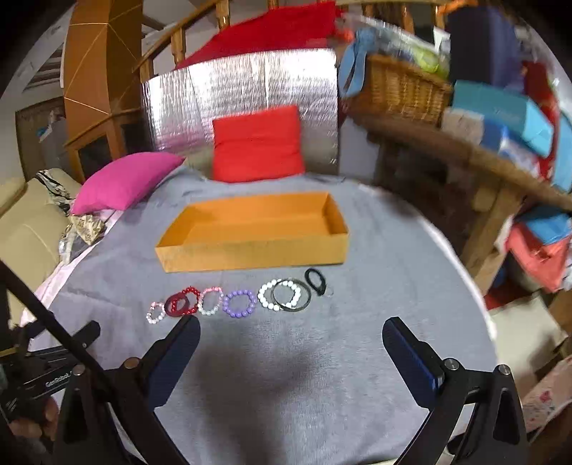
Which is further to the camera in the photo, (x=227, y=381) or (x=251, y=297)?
(x=251, y=297)

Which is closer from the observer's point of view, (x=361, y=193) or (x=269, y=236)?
(x=269, y=236)

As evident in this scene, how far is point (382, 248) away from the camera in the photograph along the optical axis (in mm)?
430

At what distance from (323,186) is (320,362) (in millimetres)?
597

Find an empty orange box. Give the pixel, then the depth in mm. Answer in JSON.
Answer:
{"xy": [250, 255], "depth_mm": 371}

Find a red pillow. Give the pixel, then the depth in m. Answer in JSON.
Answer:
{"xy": [257, 143], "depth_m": 0.864}

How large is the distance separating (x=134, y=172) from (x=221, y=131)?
482 millimetres

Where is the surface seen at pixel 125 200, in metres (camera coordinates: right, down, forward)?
(-0.483, -0.152, 0.501)

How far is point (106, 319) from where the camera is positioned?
0.308 meters

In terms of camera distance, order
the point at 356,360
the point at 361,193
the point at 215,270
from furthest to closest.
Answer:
the point at 361,193 → the point at 215,270 → the point at 356,360

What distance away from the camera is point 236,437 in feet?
0.593

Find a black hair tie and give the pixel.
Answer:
[316,280]

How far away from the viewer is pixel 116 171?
557 mm

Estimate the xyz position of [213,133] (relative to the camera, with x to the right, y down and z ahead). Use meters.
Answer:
(-0.385, -0.598, 0.944)

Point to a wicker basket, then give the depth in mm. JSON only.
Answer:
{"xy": [397, 89], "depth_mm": 484}

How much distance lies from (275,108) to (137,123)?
757 mm

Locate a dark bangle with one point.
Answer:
(286, 294)

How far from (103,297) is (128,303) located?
0.091 m

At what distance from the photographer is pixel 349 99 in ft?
2.119

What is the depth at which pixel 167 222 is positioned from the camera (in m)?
0.585

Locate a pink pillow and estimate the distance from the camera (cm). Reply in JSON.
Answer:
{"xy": [125, 180], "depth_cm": 53.2}

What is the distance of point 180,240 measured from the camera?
474mm

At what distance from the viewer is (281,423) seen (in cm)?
19.7
